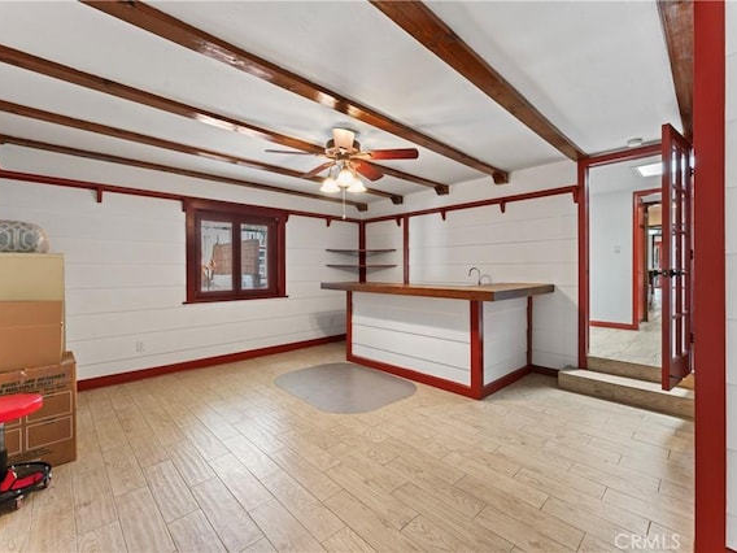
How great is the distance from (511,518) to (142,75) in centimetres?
342

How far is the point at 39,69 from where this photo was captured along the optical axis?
2.04 m

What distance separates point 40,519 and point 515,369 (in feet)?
13.4

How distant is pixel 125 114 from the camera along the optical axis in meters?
2.78

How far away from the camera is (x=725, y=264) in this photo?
1.20 m

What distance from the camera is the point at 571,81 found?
2350 millimetres

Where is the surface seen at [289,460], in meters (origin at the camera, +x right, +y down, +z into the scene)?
(-0.53, 1.25, 2.31)

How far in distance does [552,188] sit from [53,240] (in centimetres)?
559

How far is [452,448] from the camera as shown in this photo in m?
2.44

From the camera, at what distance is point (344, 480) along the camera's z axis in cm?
208

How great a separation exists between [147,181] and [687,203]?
5.58 m

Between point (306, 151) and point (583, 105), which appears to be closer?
point (583, 105)

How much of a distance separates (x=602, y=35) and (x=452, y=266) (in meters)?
3.48

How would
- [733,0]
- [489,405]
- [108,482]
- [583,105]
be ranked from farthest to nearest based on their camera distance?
[489,405]
[583,105]
[108,482]
[733,0]

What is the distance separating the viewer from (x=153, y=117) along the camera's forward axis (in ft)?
9.38

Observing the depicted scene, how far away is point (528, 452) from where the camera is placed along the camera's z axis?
7.78ft

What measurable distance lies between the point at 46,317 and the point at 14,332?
0.17 metres

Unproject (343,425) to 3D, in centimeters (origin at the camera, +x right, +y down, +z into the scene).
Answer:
(-21, 124, 283)

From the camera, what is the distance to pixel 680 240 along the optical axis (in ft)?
9.29

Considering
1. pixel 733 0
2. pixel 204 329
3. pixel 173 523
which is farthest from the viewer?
pixel 204 329

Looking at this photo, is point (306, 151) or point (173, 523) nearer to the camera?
point (173, 523)

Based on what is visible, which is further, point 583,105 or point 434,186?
point 434,186

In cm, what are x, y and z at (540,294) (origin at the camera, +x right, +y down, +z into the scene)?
(201, 20, 394)
